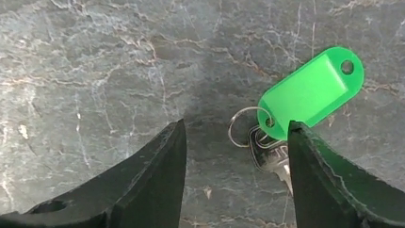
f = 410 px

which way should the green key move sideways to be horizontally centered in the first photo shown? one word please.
left
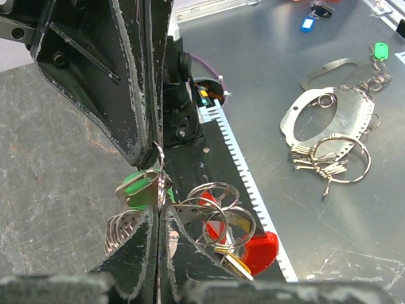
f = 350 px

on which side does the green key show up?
right
